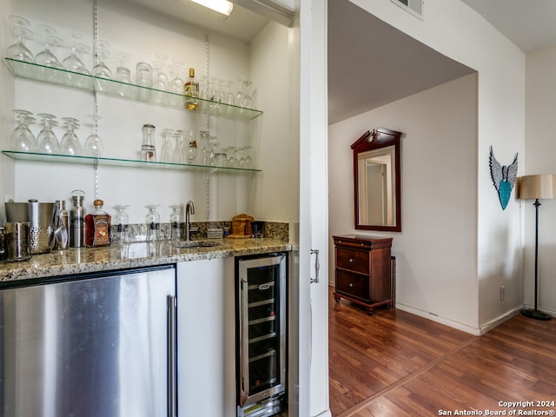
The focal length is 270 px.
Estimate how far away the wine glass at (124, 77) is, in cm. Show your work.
Edges: (121, 52), (125, 97)
True span: about 28.4 cm
Span in the image = sqrt((125 - 121)^2 + (97 - 52)^2) = 45 px
Distance = focal length * true span / span in the image = 270 * 28.4 / 45 = 170.4 cm
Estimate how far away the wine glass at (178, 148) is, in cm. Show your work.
Edges: (178, 130), (178, 163)
True span: about 23.4 cm
Span in the image = 163 - 130 = 33 px
Distance = focal length * true span / span in the image = 270 * 23.4 / 33 = 191.5 cm
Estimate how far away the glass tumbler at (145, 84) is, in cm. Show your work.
Edges: (144, 62), (144, 101)
True span: about 25.1 cm
Span in the image = 101 - 62 = 39 px
Distance = focal length * true span / span in the image = 270 * 25.1 / 39 = 173.8 cm
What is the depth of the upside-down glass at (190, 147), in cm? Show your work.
Edges: (190, 130), (190, 163)
True span: about 23.9 cm
Span in the image = 163 - 130 = 33 px
Distance = focal length * true span / span in the image = 270 * 23.9 / 33 = 195.5 cm
